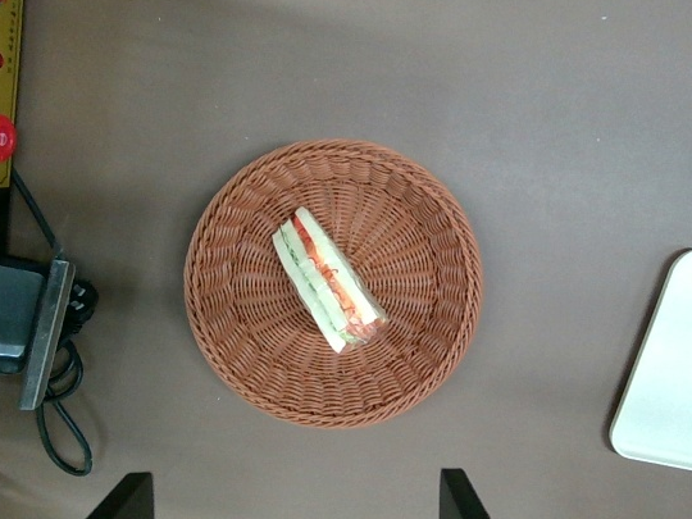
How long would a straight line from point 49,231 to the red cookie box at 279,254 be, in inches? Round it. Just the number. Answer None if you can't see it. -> None
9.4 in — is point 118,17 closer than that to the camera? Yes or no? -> no
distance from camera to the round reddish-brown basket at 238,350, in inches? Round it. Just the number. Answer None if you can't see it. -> 21
